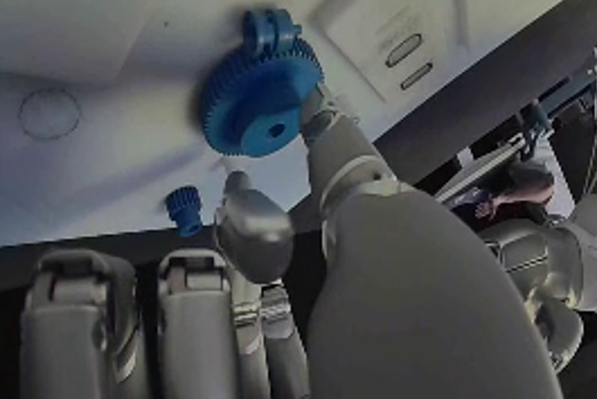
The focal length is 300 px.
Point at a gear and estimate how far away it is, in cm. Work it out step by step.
Location: (255, 102)
Edge pixels: (221, 154), (299, 28)
Size in the image = √((299 - 221)² + (154 - 28)²) = 148 px
True size ≈ 5.7 cm
Distance from the camera = focal length × true size / size in the image = 300 × 5.7 / 148 = 11.6 cm
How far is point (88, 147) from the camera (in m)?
0.102
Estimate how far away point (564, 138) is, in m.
1.151
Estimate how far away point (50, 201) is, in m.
0.111
